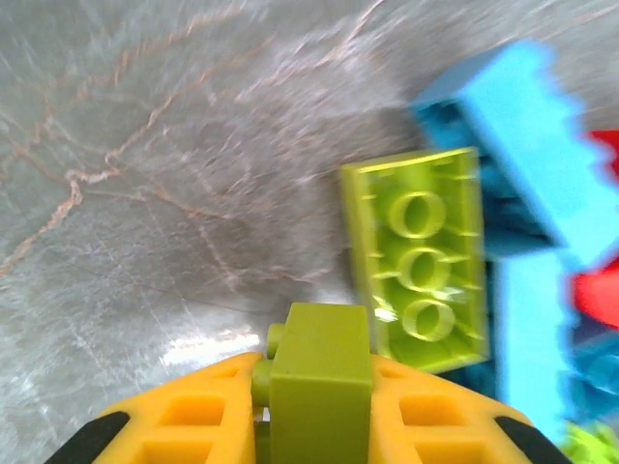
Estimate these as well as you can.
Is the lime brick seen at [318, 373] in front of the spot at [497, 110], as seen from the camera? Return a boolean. True
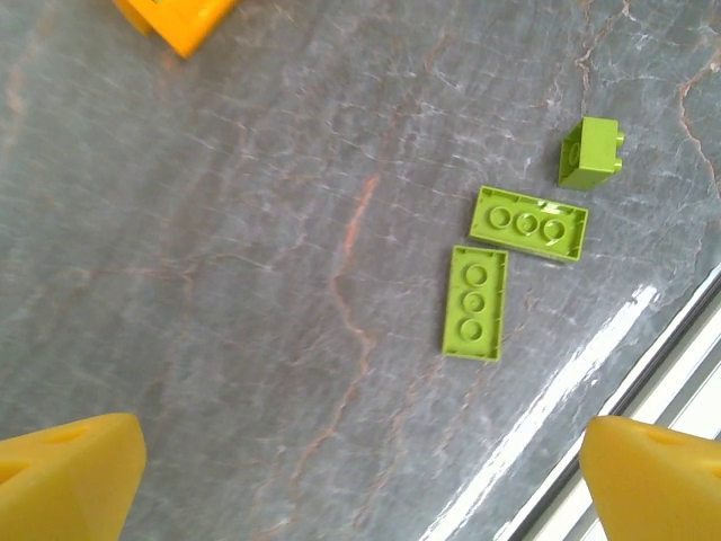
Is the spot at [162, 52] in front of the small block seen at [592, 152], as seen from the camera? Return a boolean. False
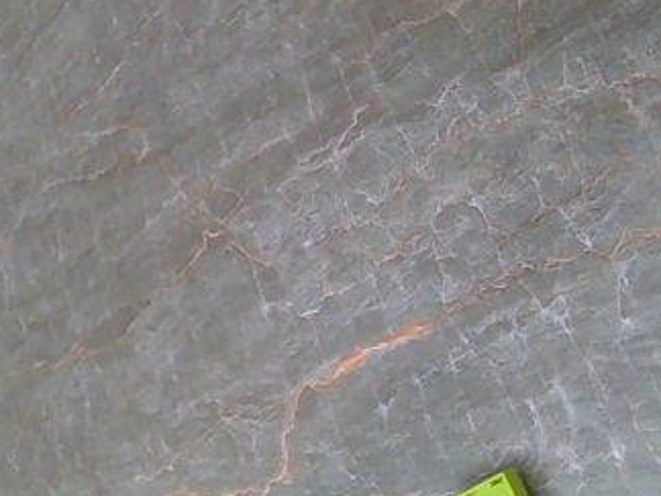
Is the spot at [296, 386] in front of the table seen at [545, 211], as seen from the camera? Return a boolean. False
